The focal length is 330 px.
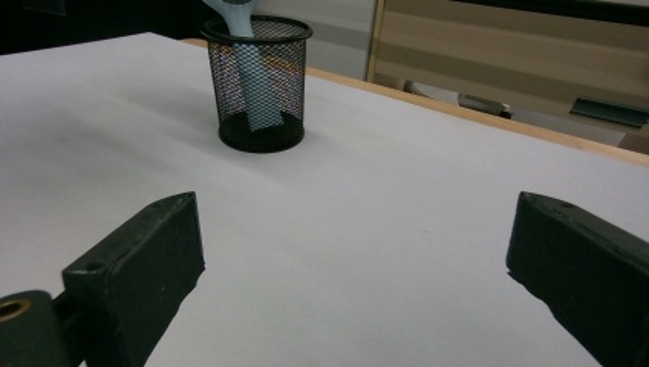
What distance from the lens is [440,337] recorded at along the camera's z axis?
16.6 cm

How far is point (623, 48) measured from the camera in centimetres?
105.2

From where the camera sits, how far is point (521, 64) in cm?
122.2

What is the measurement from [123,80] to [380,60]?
4.143 ft

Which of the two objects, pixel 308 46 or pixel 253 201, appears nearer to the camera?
pixel 253 201

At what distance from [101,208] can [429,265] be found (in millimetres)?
218

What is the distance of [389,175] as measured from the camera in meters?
0.284

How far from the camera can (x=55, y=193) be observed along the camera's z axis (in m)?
0.233

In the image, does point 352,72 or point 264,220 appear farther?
point 352,72

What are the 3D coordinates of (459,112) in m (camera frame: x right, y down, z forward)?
(0.192, -0.100, 0.468)

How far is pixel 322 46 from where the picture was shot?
1.557m

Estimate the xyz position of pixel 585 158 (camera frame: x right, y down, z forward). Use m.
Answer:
(0.265, -0.025, 0.334)

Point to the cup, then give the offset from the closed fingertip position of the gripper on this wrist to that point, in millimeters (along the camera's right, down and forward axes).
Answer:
(260, 115), offset (-62, -64, 168)

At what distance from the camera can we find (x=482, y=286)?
194mm

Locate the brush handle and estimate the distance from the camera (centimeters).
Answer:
[253, 84], 26.3 centimeters

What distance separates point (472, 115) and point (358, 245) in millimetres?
336

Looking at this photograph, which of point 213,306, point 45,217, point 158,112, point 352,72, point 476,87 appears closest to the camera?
point 213,306

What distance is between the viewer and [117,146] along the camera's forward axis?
0.952 feet

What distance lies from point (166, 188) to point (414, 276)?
0.185m
